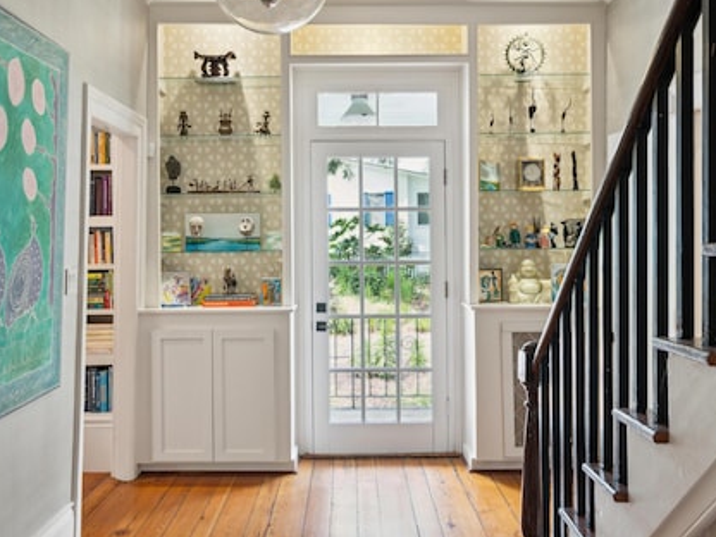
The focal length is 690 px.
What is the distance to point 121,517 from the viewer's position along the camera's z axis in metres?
3.37

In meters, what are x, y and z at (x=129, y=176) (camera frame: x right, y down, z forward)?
(-1.30, -0.52, 3.91)

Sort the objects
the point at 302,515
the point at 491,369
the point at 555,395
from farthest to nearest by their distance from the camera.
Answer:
the point at 491,369 > the point at 302,515 > the point at 555,395

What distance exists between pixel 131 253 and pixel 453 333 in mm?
2016

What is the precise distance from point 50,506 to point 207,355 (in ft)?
4.41

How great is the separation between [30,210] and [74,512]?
138 centimetres

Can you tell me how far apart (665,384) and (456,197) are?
9.79 ft

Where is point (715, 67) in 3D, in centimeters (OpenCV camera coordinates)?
(63, -36, 124)

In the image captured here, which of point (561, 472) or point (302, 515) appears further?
point (302, 515)

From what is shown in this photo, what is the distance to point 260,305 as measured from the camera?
4197 millimetres

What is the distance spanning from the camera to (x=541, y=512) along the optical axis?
2326 mm

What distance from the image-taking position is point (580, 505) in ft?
6.21

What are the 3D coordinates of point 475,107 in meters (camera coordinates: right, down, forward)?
(0.71, -0.97, 4.19)

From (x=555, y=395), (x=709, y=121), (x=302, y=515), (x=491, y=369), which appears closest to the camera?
(x=709, y=121)

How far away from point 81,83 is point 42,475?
1687mm

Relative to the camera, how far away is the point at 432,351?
440 centimetres

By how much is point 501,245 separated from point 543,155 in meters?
0.61

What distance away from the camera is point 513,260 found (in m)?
4.32

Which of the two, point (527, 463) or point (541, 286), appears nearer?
point (527, 463)

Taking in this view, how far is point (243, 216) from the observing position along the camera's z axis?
13.8ft

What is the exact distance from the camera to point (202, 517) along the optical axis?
133 inches

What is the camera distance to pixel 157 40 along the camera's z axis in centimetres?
407

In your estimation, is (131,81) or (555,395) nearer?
(555,395)
